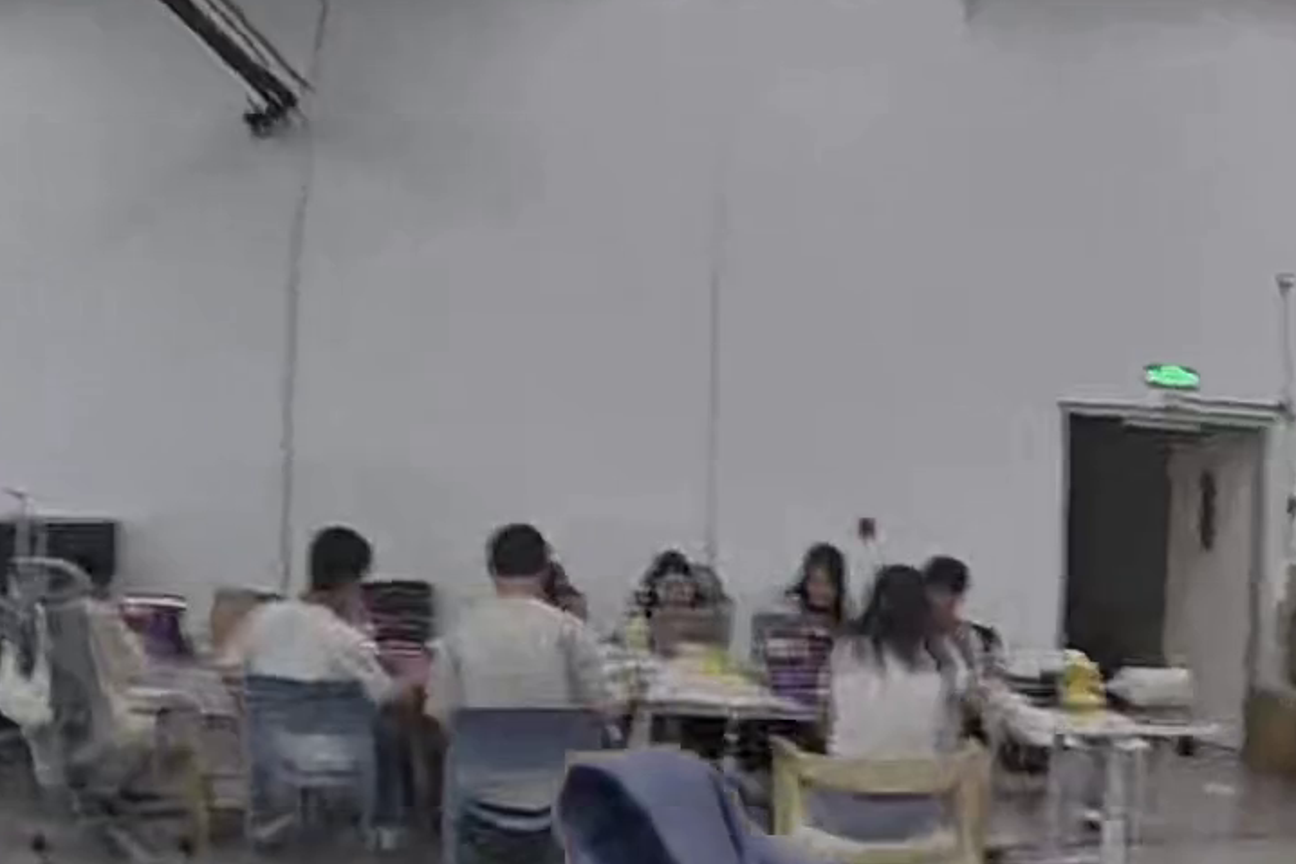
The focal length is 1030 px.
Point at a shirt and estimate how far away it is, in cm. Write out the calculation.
Location: (515, 657)
Edge pixels: (435, 657), (597, 649)
Size in pixels = √((597 − 435)² + (657 − 649)²) = 162 px
Physical size ≈ 48.6 cm
Distance from the camera = focal length × physical size / size in pixels = 1030 × 48.6 / 162 = 309.0 cm
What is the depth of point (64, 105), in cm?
566.3
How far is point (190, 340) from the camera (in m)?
5.795
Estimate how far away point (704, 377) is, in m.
5.899
